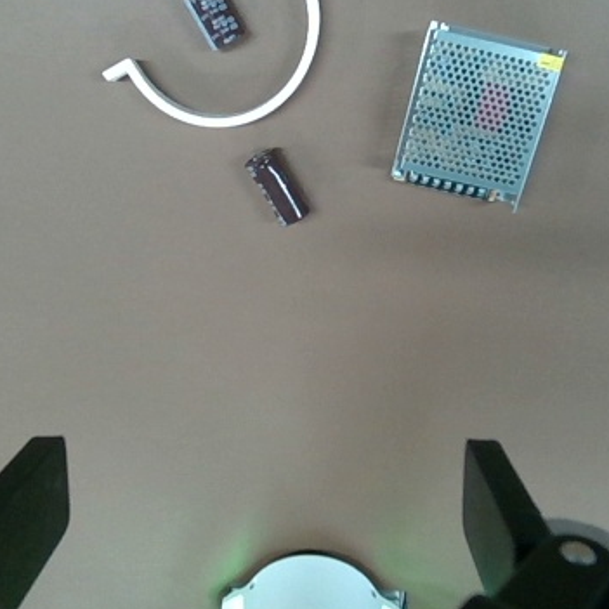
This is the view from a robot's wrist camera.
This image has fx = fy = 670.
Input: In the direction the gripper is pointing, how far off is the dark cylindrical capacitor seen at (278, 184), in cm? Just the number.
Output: 39.6
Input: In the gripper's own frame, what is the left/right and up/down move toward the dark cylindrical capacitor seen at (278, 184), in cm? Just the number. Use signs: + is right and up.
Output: (-1.4, 5.9)
